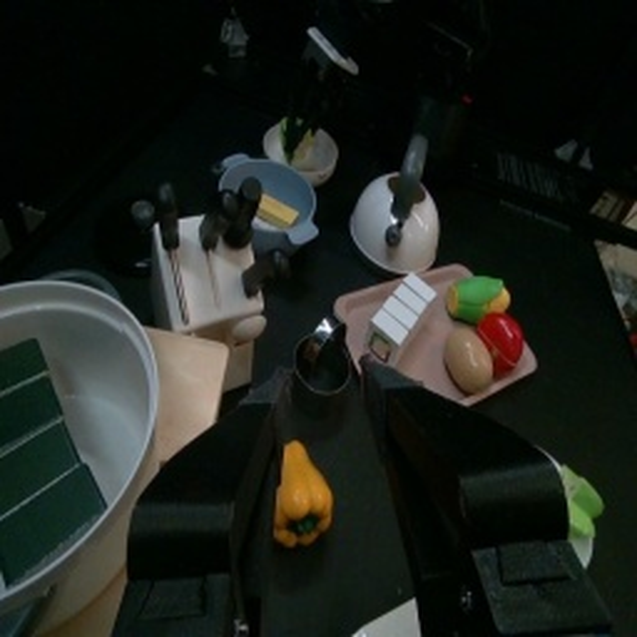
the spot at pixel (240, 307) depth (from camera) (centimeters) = 32.8
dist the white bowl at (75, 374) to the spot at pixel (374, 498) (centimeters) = 26.4
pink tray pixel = (431, 337)
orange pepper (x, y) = (299, 491)
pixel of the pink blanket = No pink blanket in this image.
